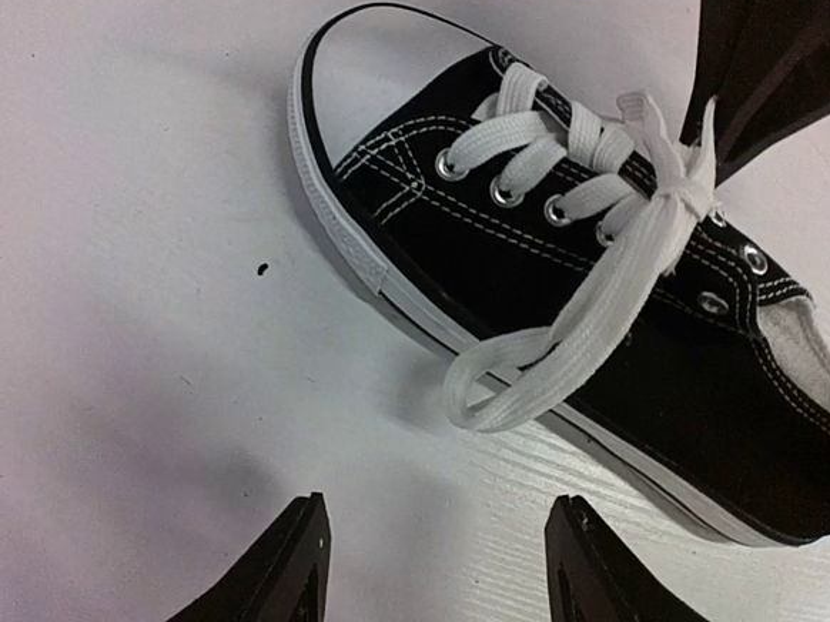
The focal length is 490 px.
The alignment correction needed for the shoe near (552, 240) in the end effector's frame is 0.030 m right and 0.038 m up.
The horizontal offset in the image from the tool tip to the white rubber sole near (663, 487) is 0.067 m right.
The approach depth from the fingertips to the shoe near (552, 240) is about 0.061 m.
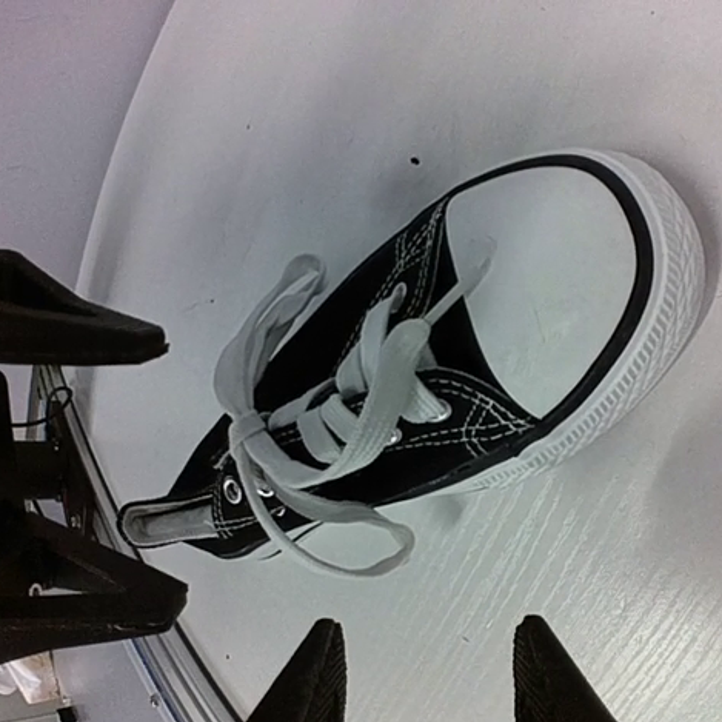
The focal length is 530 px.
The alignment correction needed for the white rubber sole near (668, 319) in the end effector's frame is 0.052 m right and 0.048 m up.
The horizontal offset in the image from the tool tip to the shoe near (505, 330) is 0.016 m right.
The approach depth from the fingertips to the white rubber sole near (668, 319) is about 0.045 m.
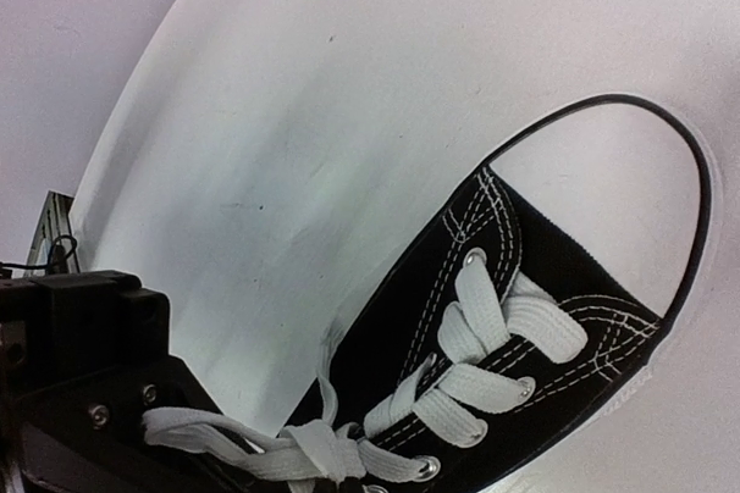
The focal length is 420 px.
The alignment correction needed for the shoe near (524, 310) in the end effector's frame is 0.043 m right and 0.037 m up.
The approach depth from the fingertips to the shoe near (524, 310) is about 0.023 m.
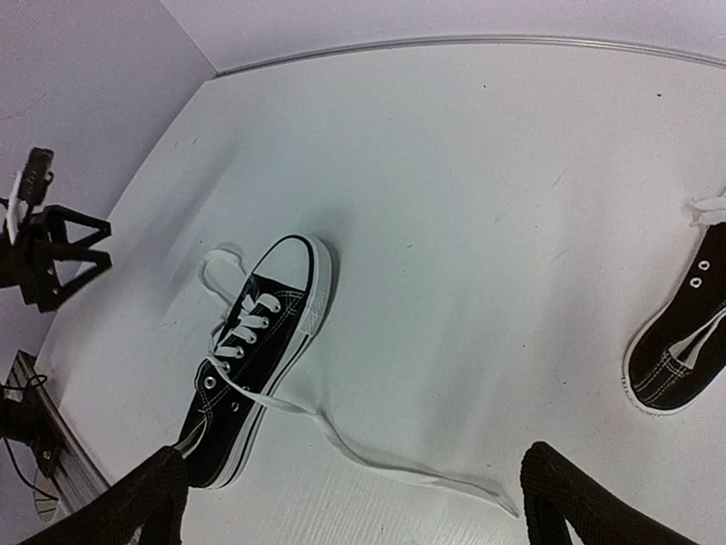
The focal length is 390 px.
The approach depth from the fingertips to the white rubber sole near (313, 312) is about 0.218 m.
